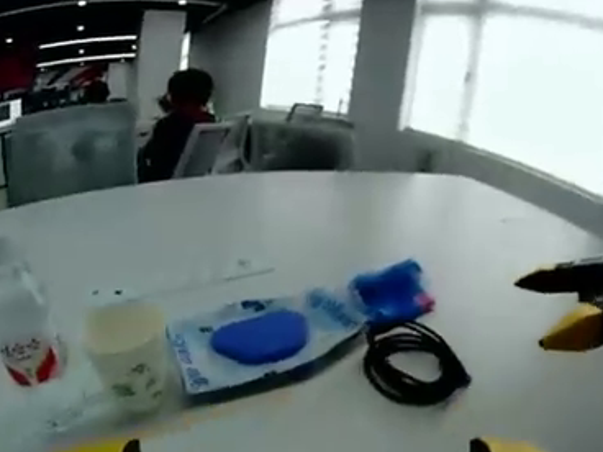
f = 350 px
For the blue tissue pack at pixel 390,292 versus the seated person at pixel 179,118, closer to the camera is the blue tissue pack.
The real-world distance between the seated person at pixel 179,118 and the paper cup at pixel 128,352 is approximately 165.1 cm.
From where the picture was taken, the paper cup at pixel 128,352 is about 22.1 cm away.
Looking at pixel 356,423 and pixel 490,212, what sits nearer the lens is pixel 356,423.
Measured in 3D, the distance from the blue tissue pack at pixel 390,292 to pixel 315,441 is 24.3 cm.
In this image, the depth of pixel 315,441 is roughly 24.5 cm.
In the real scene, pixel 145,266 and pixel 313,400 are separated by 34.2 cm, point to point.
